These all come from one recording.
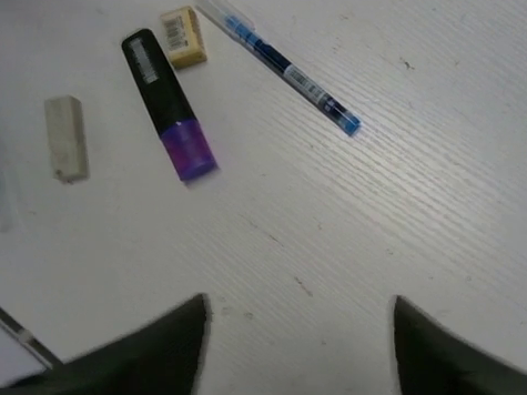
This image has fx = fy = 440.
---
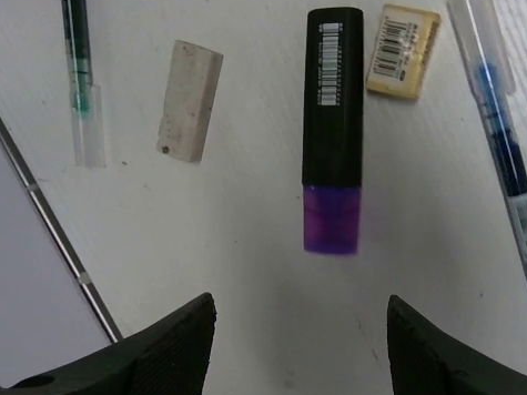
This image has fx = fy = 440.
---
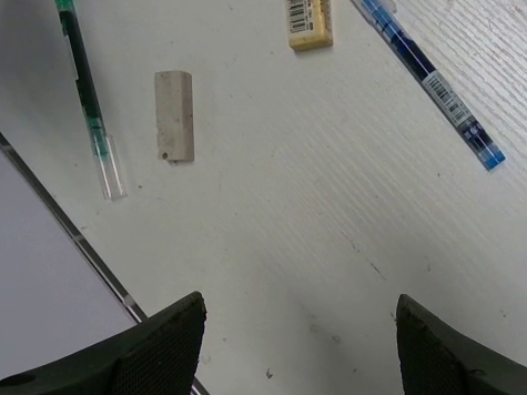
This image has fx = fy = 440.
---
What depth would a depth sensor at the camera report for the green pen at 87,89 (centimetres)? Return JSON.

{"estimate_cm": 29.7}

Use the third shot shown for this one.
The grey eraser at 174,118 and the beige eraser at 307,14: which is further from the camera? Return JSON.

{"estimate": "grey eraser"}

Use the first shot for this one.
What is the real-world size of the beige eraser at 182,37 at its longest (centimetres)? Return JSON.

{"estimate_cm": 3.5}

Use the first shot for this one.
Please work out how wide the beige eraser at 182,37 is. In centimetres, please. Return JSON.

{"estimate_cm": 2.3}

